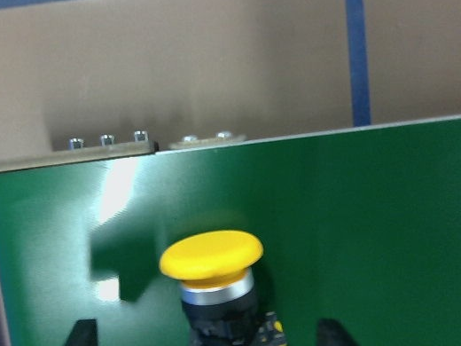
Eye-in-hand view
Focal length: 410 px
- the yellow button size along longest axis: 1.7 inches
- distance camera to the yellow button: 6.4 inches
